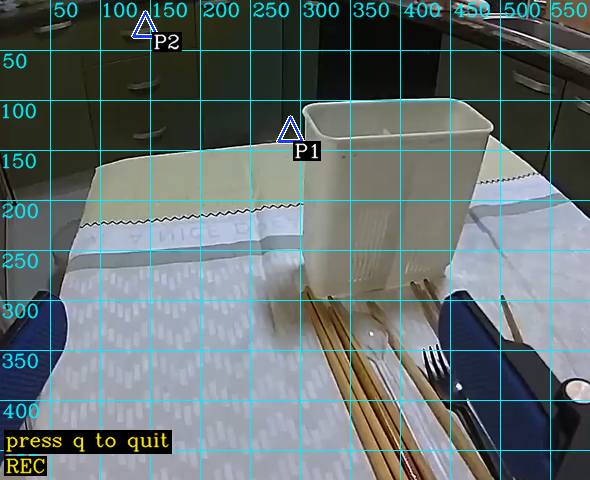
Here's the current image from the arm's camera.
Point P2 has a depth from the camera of 148.7 cm.
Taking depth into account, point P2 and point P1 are 83.5 cm apart.
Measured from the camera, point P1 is 205.3 cm away.
